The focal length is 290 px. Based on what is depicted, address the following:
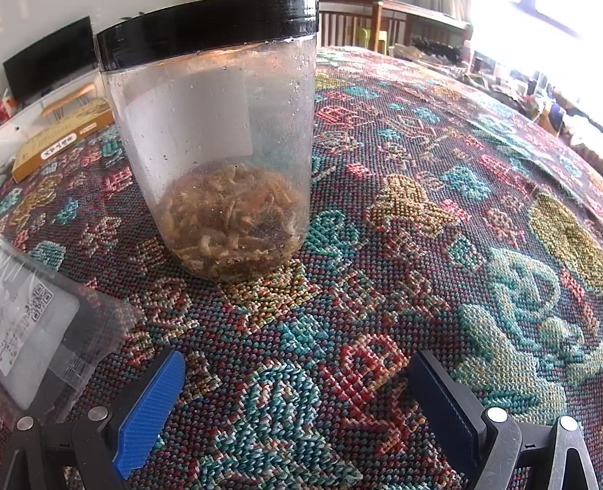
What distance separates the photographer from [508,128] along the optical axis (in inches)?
11.61

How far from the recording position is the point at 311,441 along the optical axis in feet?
0.287

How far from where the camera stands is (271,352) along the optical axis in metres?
0.112

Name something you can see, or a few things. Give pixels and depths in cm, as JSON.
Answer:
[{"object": "jar", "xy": [217, 149], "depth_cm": 8.8}]

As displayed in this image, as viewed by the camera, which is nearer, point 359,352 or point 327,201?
point 359,352

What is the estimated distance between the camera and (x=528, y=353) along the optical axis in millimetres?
104

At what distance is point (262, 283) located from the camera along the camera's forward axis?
0.134 meters

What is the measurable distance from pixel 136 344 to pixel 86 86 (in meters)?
2.633

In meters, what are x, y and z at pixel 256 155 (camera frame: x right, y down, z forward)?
(-0.015, -0.031, 0.096)

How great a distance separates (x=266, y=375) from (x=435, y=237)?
0.379 feet

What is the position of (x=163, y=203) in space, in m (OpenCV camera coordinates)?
(-0.055, -0.017, 0.106)

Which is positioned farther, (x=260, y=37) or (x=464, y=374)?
(x=464, y=374)

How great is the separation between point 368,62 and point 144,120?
1.664ft

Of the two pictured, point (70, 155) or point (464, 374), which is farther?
point (70, 155)

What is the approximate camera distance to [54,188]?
20.1 cm

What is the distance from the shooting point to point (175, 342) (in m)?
0.113

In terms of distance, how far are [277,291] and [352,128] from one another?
0.176m

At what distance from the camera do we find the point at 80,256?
0.145 metres
